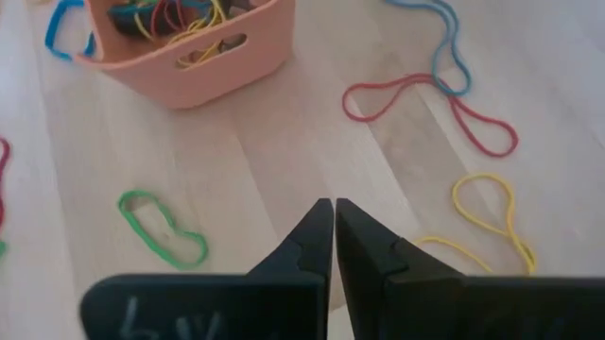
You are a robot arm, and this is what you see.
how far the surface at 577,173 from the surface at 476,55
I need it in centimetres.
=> 11.1cm
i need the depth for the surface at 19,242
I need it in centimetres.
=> 22.0cm
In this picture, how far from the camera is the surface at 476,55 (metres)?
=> 0.243m
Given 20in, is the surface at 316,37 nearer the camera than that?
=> yes
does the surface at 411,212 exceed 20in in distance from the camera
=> no
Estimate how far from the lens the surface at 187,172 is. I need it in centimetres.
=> 22.8cm
